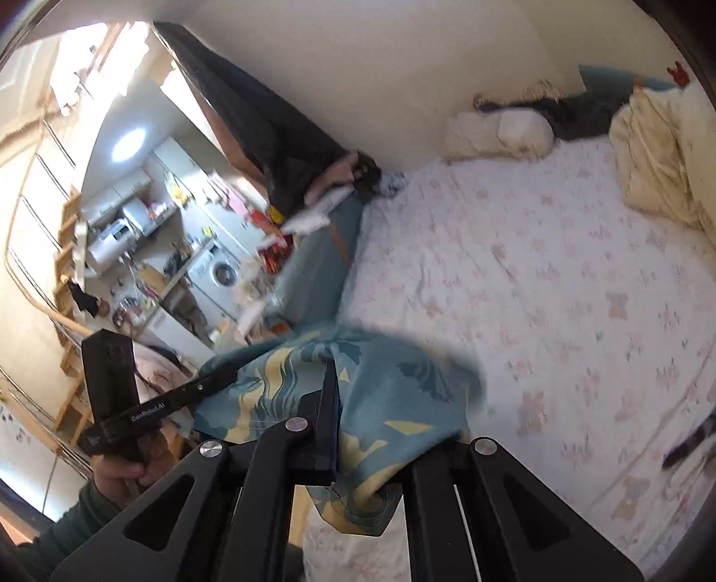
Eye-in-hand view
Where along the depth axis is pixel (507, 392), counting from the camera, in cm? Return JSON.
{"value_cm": 39.7}
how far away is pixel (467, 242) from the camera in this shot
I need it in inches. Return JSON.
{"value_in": 28.6}
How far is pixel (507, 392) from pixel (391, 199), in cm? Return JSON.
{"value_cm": 105.9}
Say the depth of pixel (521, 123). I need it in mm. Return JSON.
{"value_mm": 806}
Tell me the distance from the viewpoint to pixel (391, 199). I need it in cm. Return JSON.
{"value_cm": 126.4}
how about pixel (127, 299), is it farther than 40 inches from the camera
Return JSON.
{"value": true}
